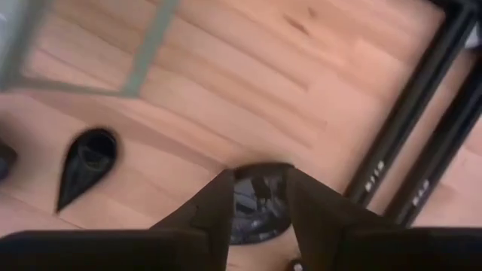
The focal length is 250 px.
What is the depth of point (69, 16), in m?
0.243
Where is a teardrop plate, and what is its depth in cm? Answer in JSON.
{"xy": [86, 165], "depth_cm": 24.9}
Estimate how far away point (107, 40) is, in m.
0.246
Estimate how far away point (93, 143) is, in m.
0.249
